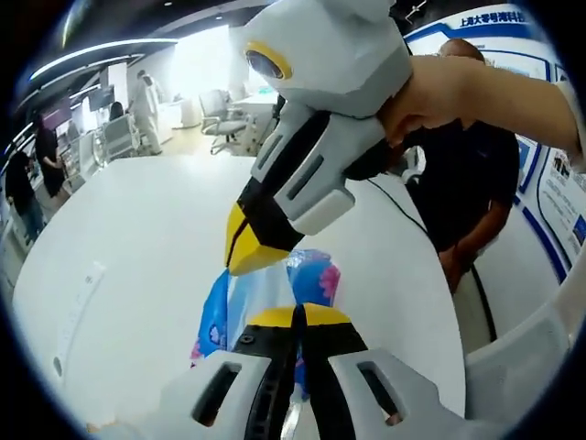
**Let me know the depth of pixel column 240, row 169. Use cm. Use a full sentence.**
In this image, the depth of pixel column 240, row 169 is roughly 45.9 cm.

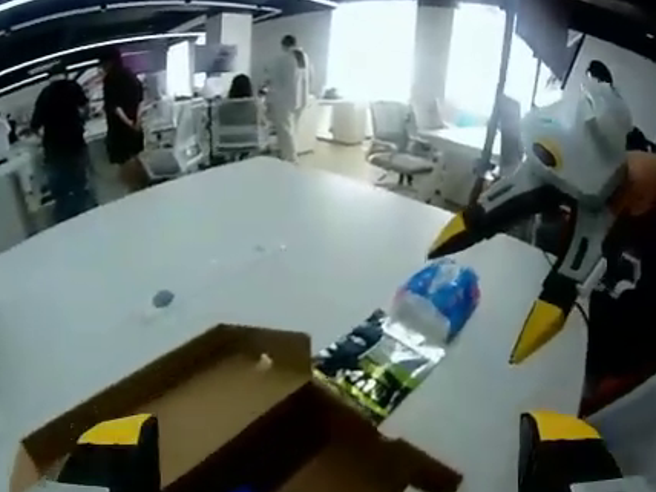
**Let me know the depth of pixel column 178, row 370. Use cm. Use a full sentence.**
In this image, the depth of pixel column 178, row 370 is roughly 31.8 cm.

